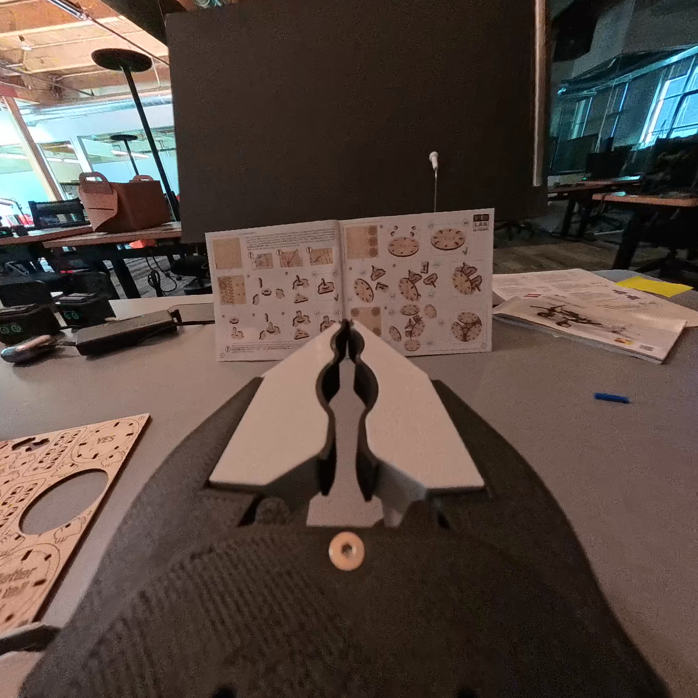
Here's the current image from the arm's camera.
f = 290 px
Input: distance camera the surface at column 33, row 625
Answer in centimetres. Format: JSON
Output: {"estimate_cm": 9.8}
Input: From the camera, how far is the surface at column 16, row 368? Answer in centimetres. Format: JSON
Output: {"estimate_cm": 42.6}
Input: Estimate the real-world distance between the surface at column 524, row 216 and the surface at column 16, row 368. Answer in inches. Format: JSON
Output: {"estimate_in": 28.5}
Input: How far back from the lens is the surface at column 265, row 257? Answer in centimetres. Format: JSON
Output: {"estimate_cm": 37.3}
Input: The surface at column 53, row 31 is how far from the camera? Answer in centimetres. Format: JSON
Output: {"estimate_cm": 408.3}
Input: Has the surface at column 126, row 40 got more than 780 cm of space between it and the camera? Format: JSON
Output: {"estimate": false}
